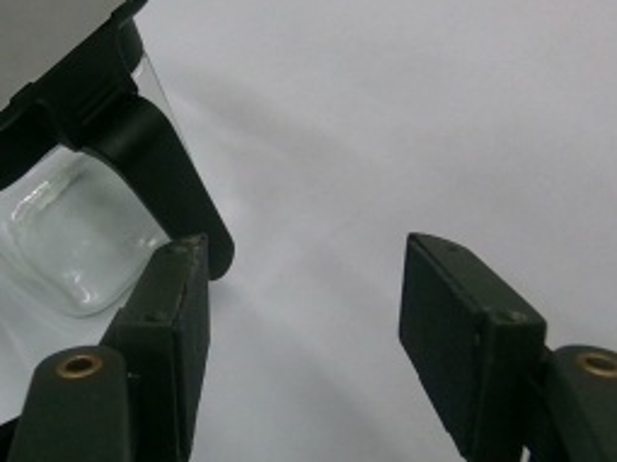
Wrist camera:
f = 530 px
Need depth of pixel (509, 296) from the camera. 8.1 cm
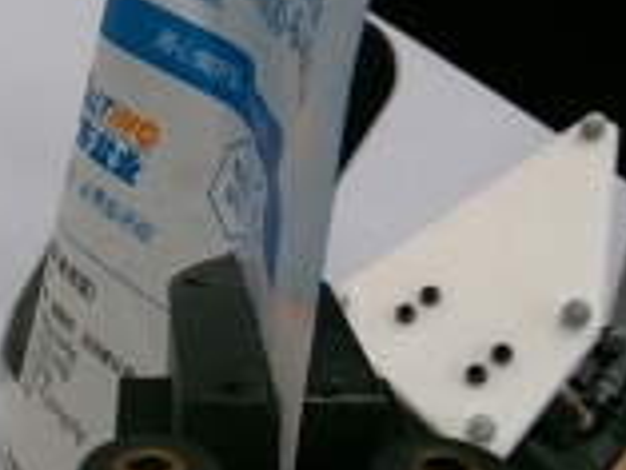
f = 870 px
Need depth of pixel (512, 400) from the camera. 17.7 cm
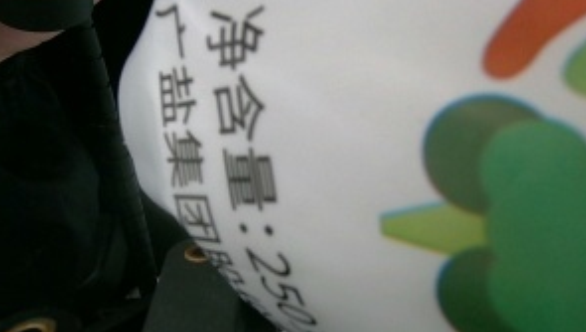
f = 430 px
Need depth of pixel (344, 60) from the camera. 5.4 cm
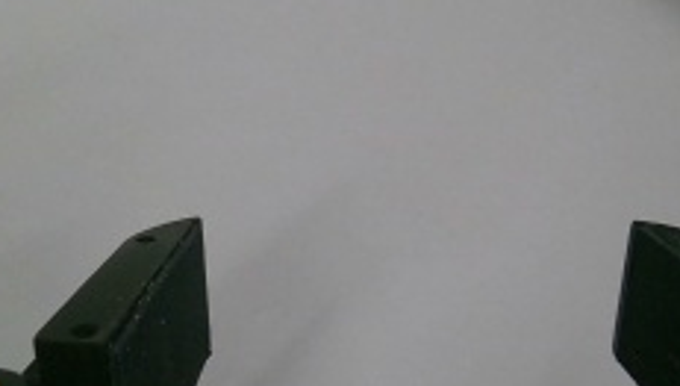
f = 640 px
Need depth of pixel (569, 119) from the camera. 23.8 cm
